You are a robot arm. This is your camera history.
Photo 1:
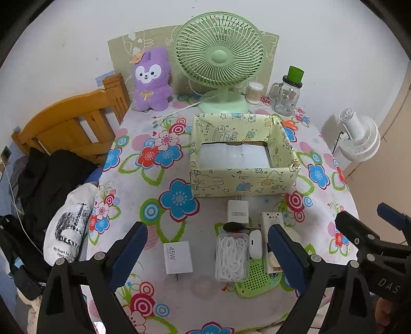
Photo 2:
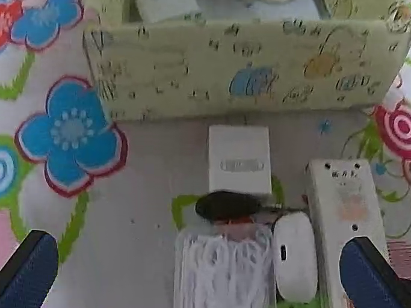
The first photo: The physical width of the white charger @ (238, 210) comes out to 4.1 cm.
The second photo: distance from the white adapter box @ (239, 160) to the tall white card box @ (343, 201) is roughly 7.2 cm
